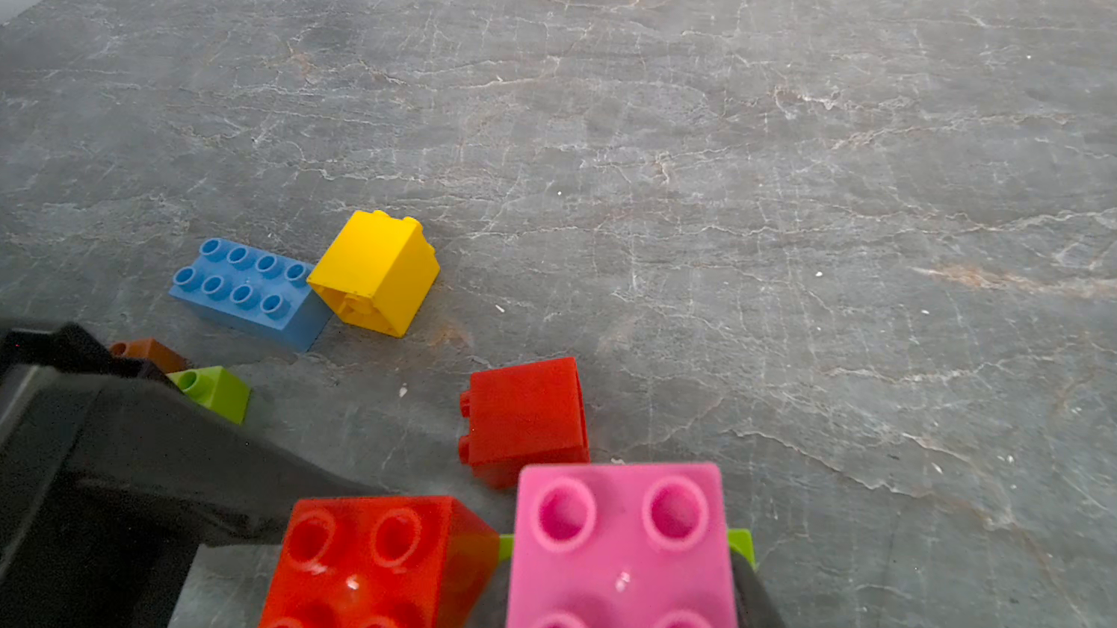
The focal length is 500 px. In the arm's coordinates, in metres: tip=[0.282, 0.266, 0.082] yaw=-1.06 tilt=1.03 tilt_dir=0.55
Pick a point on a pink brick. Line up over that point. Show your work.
Pink brick: pixel (617, 588)
Spot straight below the gripper: (622, 582)
Offset right in the picture ≈ 0.002 m
Offset up in the picture ≈ -0.003 m
Picture right, in the arm's axes = (cos(yaw), sin(yaw)) = (cos(-1.06), sin(-1.06)) = (0.489, -0.872)
Picture up, in the arm's axes = (-sin(yaw), cos(yaw)) = (0.872, 0.489)
Move = offset right × picture right + offset up × picture up = 0.002 × (0.489, -0.872) + (-0.003) × (0.872, 0.489) = (-0.002, -0.003) m
Target = tip + move = (0.282, 0.266) + (-0.002, -0.003) = (0.280, 0.263) m
Length of the move = √((-0.002)² + (-0.003)²) = 0.004 m
Lined up to begin with (within 0.02 m)? 0.004 < 0.02, so yes
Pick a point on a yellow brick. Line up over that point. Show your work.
Yellow brick: pixel (374, 273)
Spot straight below the gripper: (622, 582)
Offset right in the picture ≈ -0.107 m
Offset up in the picture ≈ 0.110 m
Picture right, in the arm's axes = (cos(yaw), sin(yaw)) = (cos(-1.06), sin(-1.06)) = (0.489, -0.872)
Picture up, in the arm's axes = (-sin(yaw), cos(yaw)) = (0.872, 0.489)
Move = offset right × picture right + offset up × picture up = -0.107 × (0.489, -0.872) + 0.110 × (0.872, 0.489) = (0.044, 0.147) m
Target = tip + move = (0.282, 0.266) + (0.044, 0.147) = (0.326, 0.413) m
Length of the move = √(0.044² + 0.147²) = 0.153 m
Lined up to begin with (within 0.02 m)? 0.153 ≥ 0.02, so no
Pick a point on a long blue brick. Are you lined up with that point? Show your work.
Long blue brick: pixel (246, 287)
Spot straight below the gripper: (622, 582)
Offset right in the picture ≈ -0.169 m
Offset up in the picture ≈ 0.111 m
Picture right, in the arm's axes = (cos(yaw), sin(yaw)) = (cos(-1.06), sin(-1.06)) = (0.489, -0.872)
Picture up, in the arm's axes = (-sin(yaw), cos(yaw)) = (0.872, 0.489)
Move = offset right × picture right + offset up × picture up = -0.169 × (0.489, -0.872) + 0.111 × (0.872, 0.489) = (0.014, 0.202) m
Target = tip + move = (0.282, 0.266) + (0.014, 0.202) = (0.296, 0.468) m
Length of the move = √(0.014² + 0.202²) = 0.202 m
Lined up (within 0.02 m)? 0.202 ≥ 0.02, so no
